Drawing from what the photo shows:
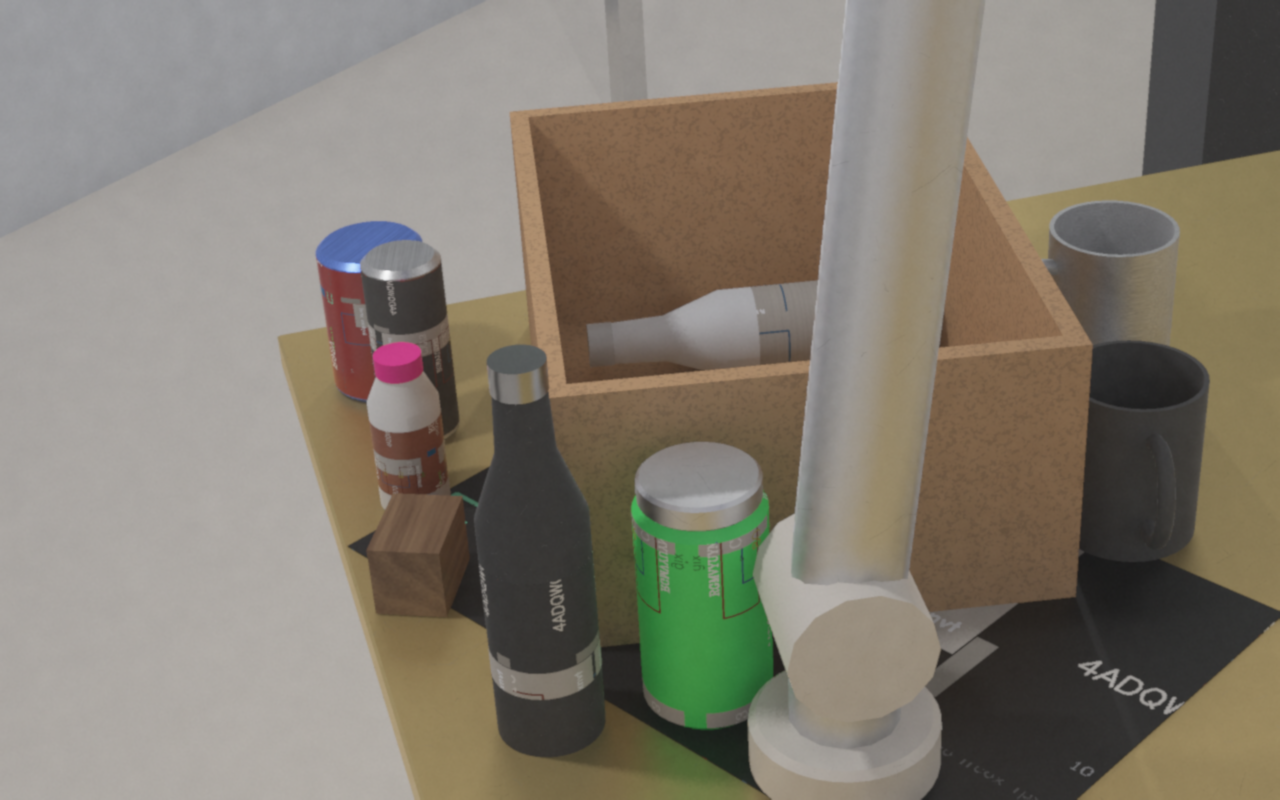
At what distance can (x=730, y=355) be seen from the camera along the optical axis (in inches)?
55.63

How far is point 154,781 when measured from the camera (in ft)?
8.056

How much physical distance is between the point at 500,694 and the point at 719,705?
0.118 meters

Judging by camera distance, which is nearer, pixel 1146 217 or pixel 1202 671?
pixel 1202 671

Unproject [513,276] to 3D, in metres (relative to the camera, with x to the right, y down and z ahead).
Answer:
(-0.217, -0.212, 3.537)

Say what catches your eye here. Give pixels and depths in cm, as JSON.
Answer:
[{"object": "mug", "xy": [1142, 450], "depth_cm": 119.5}]

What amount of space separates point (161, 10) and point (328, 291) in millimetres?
2719

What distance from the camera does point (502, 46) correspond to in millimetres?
4479

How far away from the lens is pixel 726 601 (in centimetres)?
107.5

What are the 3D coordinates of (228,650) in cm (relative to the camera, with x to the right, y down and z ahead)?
(-53.4, 32.5, 266.9)

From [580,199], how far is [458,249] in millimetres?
2186

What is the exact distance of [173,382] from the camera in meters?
3.283

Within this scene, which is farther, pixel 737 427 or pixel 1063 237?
pixel 1063 237

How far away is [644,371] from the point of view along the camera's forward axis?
145.8 cm

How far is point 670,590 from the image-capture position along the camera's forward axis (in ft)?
3.524

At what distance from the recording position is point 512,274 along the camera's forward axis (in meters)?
3.543

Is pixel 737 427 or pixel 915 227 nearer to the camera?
pixel 915 227

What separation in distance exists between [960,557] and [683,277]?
404 millimetres
